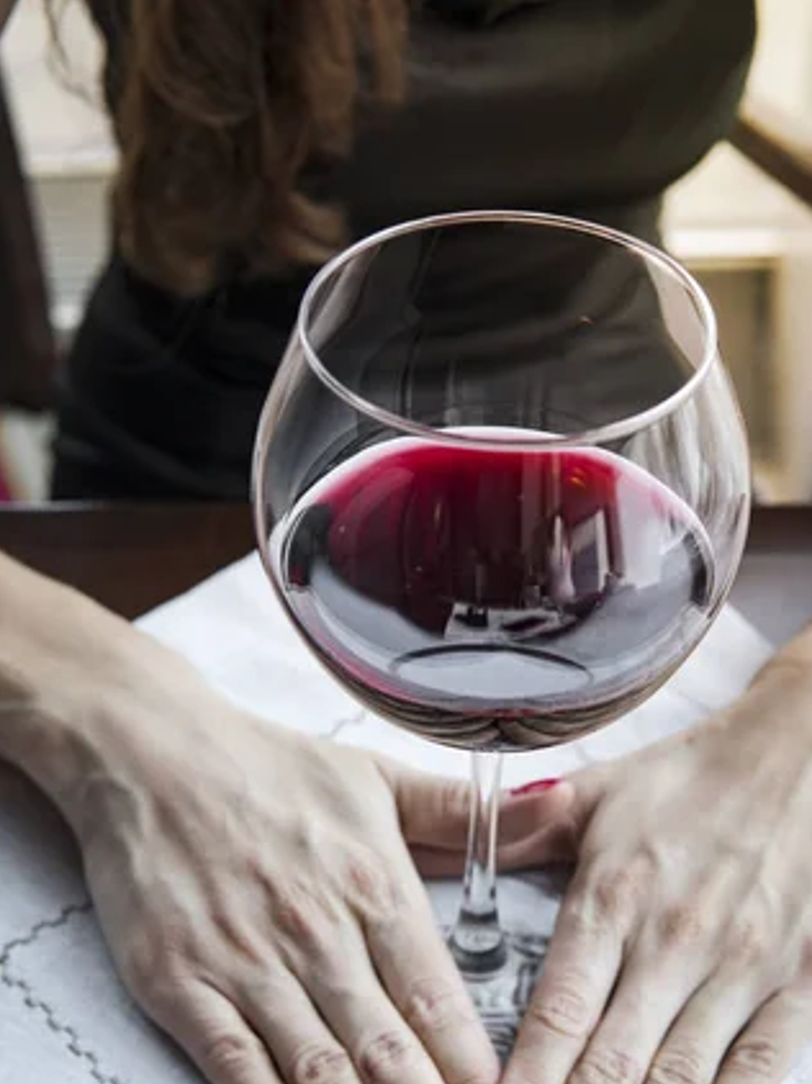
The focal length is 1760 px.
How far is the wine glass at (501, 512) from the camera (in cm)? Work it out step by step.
Endpoints: (501, 214), (501, 750)
Actual size: about 14.1 cm
Apparent size = 750 - 214 = 536 px
Depth = focal length * actual size / apparent size = 1760 * 14.1 / 536 = 46.3 cm
